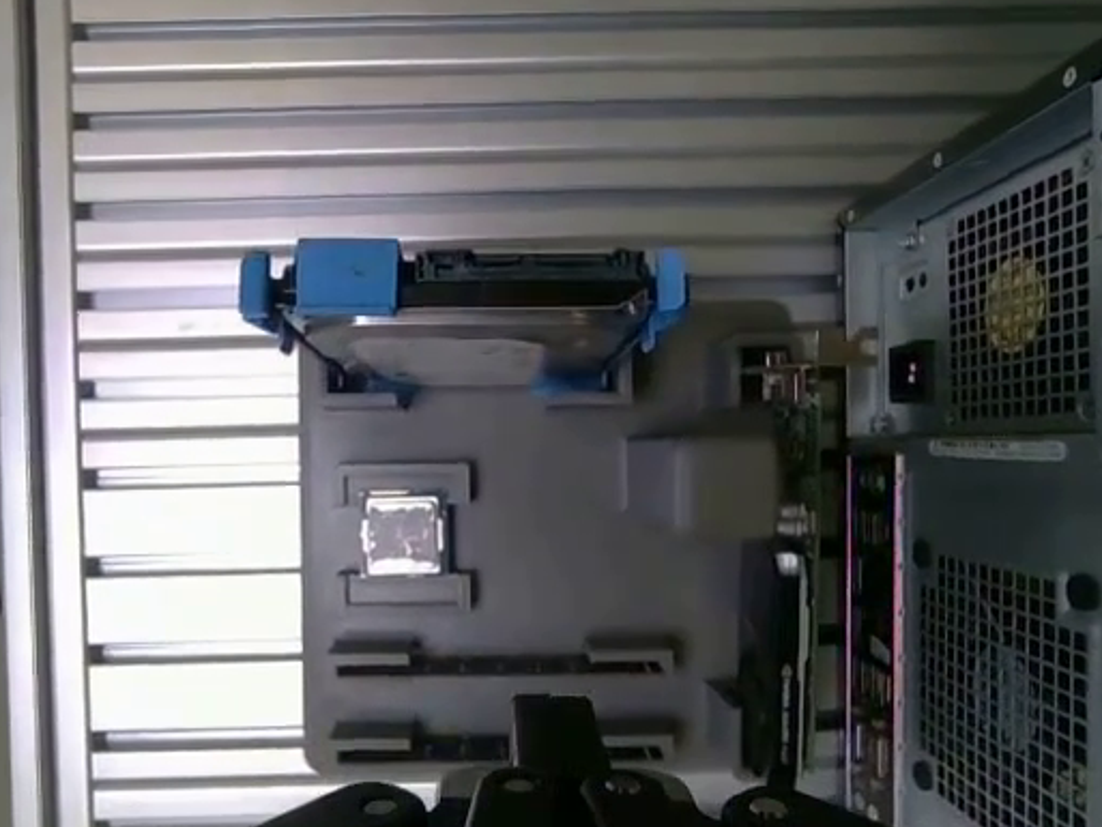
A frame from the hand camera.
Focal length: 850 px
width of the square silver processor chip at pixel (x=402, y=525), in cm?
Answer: roughly 3.4 cm
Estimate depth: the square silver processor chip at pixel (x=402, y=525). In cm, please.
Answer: roughly 35.7 cm
